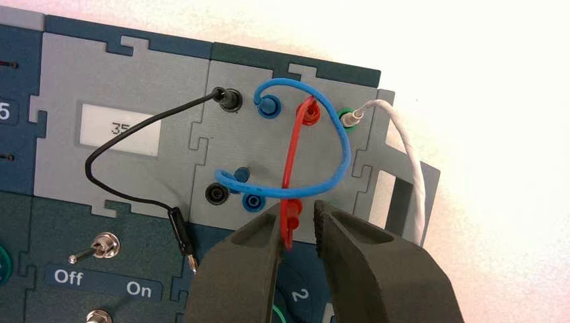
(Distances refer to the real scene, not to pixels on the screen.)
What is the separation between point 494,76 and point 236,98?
0.197 metres

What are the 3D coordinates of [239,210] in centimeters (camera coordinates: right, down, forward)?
(-2.7, 3.0, 17.5)

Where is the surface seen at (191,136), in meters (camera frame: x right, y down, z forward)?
(-0.054, -0.016, 0.171)

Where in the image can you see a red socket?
[310, 114]

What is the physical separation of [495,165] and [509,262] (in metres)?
0.083

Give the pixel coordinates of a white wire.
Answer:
(417,180)

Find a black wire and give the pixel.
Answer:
(89, 169)

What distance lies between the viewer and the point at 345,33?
0.211 metres

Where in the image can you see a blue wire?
[346, 149]

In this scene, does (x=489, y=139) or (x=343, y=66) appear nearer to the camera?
(x=343, y=66)

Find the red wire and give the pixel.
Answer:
[290, 158]

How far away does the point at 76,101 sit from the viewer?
0.556ft

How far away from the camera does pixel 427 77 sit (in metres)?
0.218

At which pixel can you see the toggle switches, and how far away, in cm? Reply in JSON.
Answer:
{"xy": [101, 245], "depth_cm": 17.4}

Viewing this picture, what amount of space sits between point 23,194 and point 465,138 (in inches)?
12.21

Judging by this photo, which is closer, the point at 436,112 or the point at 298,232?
the point at 298,232

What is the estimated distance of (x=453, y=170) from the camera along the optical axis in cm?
22.7

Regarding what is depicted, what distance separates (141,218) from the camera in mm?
177

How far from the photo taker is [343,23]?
0.210 metres

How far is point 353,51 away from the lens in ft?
0.700

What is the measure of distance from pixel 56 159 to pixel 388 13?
245 mm

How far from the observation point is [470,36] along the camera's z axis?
0.696ft
